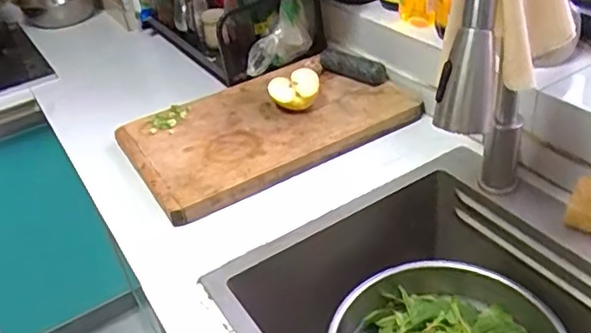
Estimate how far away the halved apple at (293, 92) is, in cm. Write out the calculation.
Opposite edges: (267, 88), (319, 88)
Real size ≈ 9.1 cm
Size in pixels = 319 - 267 = 52 px
Focal length ≈ 560 px
Distance = focal length × real size / size in pixels = 560 × 9.1 / 52 = 98.0 cm
